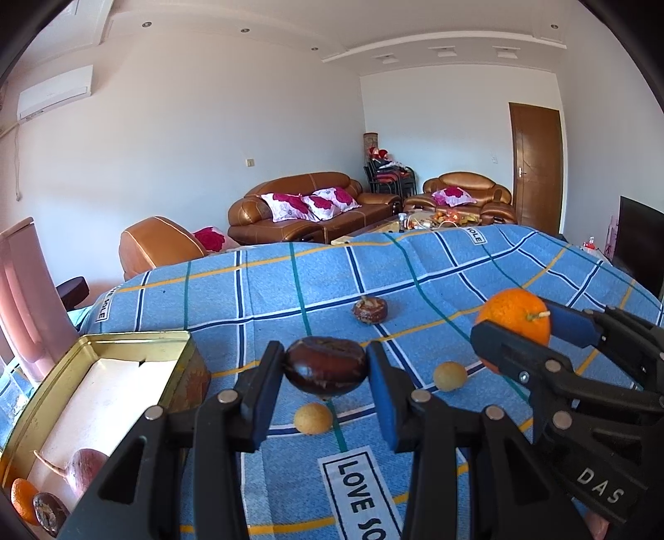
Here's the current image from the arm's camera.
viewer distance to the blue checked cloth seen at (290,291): 12.5 inches.
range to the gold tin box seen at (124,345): 8.6 inches.
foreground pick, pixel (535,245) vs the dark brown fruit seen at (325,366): The dark brown fruit seen at (325,366).
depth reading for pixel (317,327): 11.3 inches.
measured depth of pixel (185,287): 12.3 inches.
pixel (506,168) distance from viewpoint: 111.1 inches.
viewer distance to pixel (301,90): 108.5 inches.
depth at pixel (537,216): 112.6 inches.
